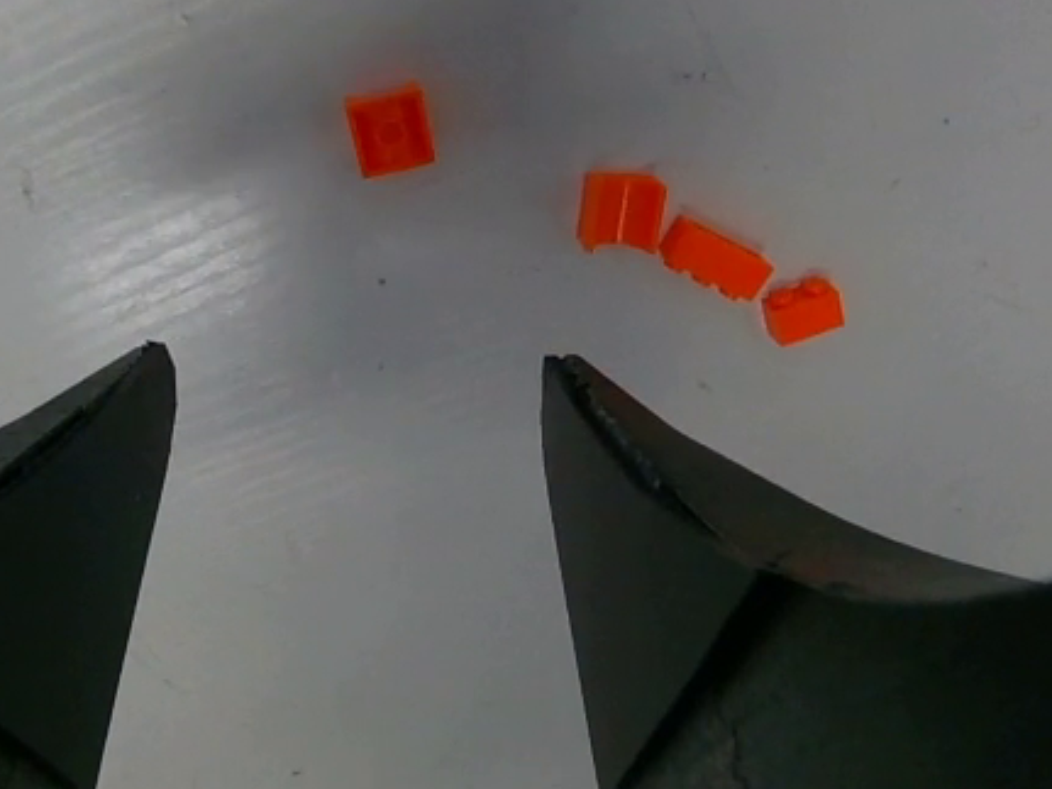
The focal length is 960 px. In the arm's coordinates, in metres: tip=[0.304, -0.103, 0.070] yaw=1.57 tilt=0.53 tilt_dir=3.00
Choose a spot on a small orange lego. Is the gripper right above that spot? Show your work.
Small orange lego: pixel (391, 138)
Going straight down, the gripper lands at: (344, 230)
Error right in the image ~ 0.010 m
Error up in the image ~ 0.022 m
Image right, in the arm's axes = (cos(yaw), sin(yaw)) = (cos(1.57), sin(1.57)) = (0.001, 1.000)
Image up, in the arm's axes = (-sin(yaw), cos(yaw)) = (-1.000, 0.001)
Move = error right * image right + error up * image up = 0.010 * (0.001, 1.000) + 0.022 * (-1.000, 0.001) = (-0.022, 0.010) m
Target = tip + move = (0.304, -0.103) + (-0.022, 0.010) = (0.282, -0.093) m
Length of the move = sqrt((-0.022)**2 + 0.010**2) = 0.024 m
Lined up (within 0.02 m)? 0.024 >= 0.02, so no
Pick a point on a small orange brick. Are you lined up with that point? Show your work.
Small orange brick: pixel (696, 250)
Going straight down, the gripper lands at: (344, 230)
Error right in the image ~ 0.079 m
Error up in the image ~ -0.005 m
Image right, in the arm's axes = (cos(yaw), sin(yaw)) = (cos(1.57), sin(1.57)) = (0.001, 1.000)
Image up, in the arm's axes = (-sin(yaw), cos(yaw)) = (-1.000, 0.001)
Move = error right * image right + error up * image up = 0.079 * (0.001, 1.000) + (-0.005) * (-1.000, 0.001) = (0.005, 0.079) m
Target = tip + move = (0.304, -0.103) + (0.005, 0.079) = (0.309, -0.024) m
Length of the move = sqrt(0.005**2 + 0.079**2) = 0.079 m
Lined up (within 0.02 m)? 0.079 >= 0.02, so no
